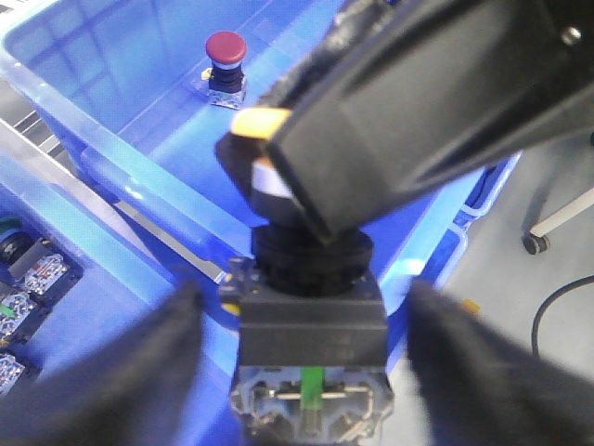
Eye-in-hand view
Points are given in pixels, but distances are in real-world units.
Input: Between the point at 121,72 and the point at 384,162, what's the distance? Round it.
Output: 32 cm
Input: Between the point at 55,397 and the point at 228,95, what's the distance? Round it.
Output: 43 cm
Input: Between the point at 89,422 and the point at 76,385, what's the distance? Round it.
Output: 1 cm
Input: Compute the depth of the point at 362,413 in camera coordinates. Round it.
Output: 11 cm
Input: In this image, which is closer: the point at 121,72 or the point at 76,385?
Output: the point at 76,385
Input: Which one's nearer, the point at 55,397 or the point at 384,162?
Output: the point at 55,397
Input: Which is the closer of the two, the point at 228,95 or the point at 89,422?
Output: the point at 89,422
